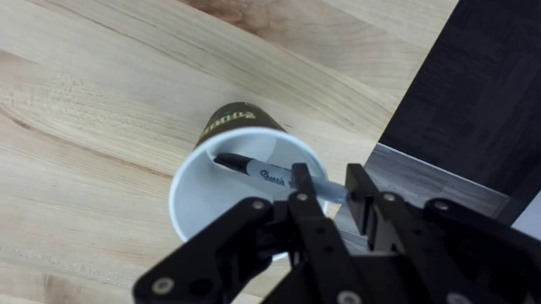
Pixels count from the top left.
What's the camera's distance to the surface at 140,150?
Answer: 27.3 cm
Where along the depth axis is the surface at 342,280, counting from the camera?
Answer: 7.4 cm
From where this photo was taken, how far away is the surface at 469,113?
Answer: 118.0 cm
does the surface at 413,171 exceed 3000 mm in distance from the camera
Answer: No
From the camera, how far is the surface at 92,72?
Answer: 24.7 cm
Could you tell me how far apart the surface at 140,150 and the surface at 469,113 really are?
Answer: 126.2 cm
